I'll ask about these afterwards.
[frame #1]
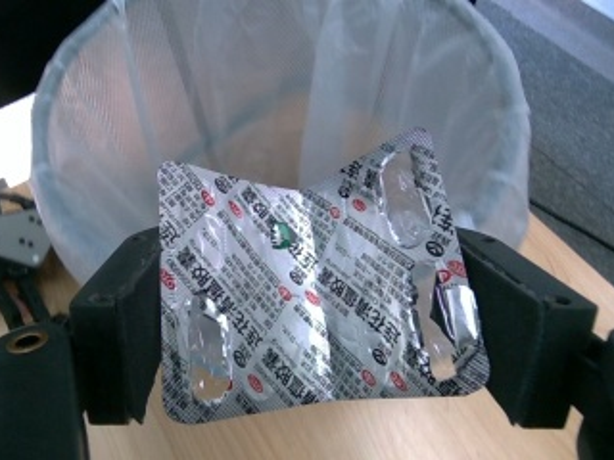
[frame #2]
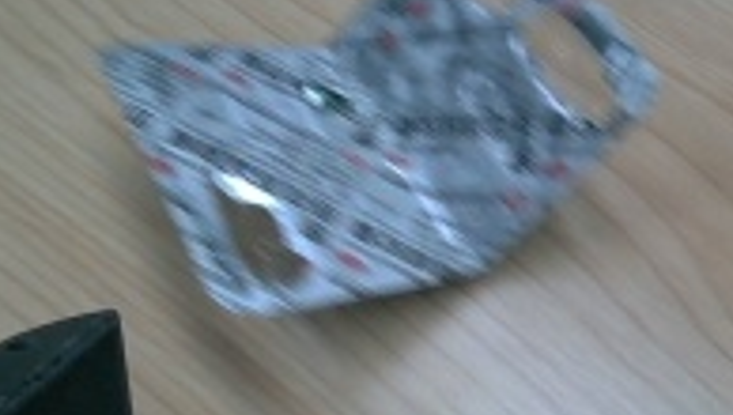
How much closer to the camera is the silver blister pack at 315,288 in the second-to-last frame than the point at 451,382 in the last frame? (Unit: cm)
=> 4.1 centimetres
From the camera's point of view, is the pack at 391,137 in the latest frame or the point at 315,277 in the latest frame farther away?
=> the pack at 391,137 in the latest frame
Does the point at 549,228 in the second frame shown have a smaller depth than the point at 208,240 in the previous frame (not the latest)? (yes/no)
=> no
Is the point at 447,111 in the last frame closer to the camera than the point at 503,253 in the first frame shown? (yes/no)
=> no
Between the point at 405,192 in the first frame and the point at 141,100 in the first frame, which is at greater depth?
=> the point at 141,100 in the first frame
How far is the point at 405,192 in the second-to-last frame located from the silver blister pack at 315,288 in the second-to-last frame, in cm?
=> 2.8 centimetres
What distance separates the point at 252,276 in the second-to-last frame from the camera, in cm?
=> 8.4 centimetres
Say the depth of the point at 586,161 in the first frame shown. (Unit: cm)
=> 127.1 centimetres
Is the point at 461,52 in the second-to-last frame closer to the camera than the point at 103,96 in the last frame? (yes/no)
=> no
